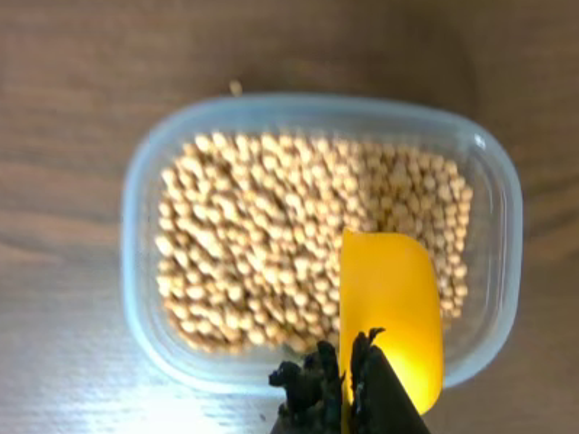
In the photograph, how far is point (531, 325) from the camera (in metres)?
0.266

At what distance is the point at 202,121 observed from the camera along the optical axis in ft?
0.611

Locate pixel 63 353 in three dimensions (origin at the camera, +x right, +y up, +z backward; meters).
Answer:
(-0.119, -0.072, -0.260)

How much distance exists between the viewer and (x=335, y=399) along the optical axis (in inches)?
2.80

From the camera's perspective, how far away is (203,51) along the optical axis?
0.822 ft

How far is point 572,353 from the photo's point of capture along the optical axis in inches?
10.55

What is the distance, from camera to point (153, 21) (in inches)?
9.80

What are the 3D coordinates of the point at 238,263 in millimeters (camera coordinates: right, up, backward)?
(-22, -20, -208)

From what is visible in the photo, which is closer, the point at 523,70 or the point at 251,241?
the point at 251,241

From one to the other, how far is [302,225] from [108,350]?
13.1 cm

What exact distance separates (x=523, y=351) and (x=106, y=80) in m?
0.277

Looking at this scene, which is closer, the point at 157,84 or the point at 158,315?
the point at 158,315

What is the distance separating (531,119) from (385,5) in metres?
0.105

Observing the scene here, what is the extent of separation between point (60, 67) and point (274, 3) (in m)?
0.115

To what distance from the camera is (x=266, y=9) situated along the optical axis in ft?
0.820

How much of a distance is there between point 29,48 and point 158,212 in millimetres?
126

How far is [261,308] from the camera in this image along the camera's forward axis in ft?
0.700

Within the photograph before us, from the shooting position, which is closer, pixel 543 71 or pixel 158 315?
pixel 158 315

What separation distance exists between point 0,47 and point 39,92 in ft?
0.093

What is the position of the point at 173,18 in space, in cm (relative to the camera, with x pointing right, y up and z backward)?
(-5.9, 10.3, -24.9)

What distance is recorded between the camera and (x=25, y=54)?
24.9 cm
